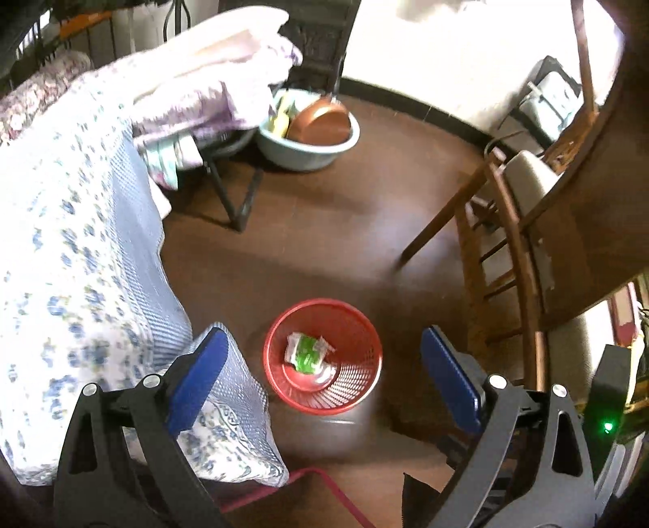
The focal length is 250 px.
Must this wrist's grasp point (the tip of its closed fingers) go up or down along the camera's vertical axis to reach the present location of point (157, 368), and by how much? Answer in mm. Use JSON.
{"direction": "down", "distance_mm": 76}

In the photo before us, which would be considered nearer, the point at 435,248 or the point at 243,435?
the point at 243,435

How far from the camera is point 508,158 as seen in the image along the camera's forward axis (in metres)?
1.292

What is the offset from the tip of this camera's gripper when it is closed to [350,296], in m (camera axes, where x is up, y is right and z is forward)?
(-0.064, 0.069, 0.538)

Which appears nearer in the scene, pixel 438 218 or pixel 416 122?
pixel 438 218

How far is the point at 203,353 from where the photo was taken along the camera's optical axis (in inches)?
3.41

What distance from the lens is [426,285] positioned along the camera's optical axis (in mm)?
738

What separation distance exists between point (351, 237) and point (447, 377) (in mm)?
683

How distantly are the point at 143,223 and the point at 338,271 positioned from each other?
1.658 feet

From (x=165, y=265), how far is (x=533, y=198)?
0.858 meters

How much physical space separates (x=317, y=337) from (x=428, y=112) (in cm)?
139.3

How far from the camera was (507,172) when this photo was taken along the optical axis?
384 millimetres

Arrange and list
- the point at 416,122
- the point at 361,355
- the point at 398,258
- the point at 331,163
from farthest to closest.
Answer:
the point at 416,122 → the point at 331,163 → the point at 398,258 → the point at 361,355

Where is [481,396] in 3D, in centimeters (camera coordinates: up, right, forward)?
(-4.6, 5.3, 6.3)

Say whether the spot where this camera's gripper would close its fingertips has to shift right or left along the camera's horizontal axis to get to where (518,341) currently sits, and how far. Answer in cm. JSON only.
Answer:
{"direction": "right", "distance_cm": 29.9}

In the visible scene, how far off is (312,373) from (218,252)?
1.319ft

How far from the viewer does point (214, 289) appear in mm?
595

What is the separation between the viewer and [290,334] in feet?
1.713

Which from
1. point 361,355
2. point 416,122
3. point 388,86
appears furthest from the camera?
point 416,122

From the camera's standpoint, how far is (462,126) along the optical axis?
1226mm

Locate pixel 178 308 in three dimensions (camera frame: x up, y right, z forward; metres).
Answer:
(-0.084, -0.257, 0.377)

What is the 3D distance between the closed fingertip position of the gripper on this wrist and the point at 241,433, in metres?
0.188

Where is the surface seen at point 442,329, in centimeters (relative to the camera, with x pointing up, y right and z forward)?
(-21.1, 35.5, 67.9)

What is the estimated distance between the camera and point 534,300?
10.28 inches

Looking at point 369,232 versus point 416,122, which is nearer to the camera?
point 369,232

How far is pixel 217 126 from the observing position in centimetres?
38.1

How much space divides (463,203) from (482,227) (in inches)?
2.88
